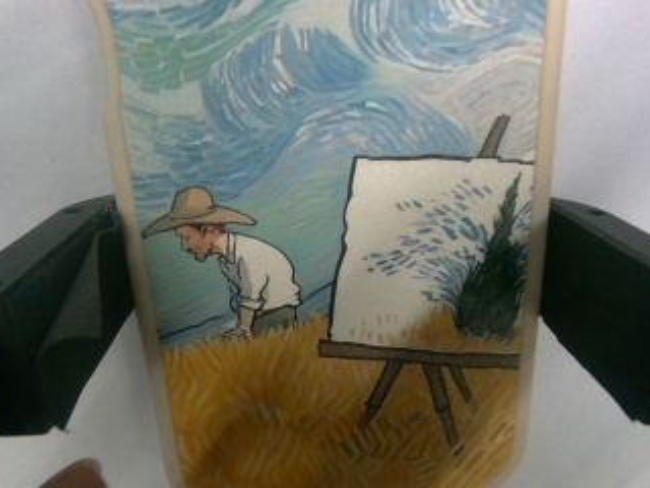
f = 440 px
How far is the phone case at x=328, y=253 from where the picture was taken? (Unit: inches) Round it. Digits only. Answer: 3
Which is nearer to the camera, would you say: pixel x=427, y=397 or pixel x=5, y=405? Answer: pixel x=5, y=405
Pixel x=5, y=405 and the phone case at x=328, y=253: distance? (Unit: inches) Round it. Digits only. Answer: 2
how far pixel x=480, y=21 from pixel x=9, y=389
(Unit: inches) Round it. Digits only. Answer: 4
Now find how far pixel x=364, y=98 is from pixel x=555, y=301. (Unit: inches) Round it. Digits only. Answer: 2
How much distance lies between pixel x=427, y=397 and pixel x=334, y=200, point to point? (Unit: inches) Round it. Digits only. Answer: 2
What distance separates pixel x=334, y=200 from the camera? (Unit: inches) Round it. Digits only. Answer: 3
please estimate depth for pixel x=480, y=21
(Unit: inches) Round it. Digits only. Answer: 3
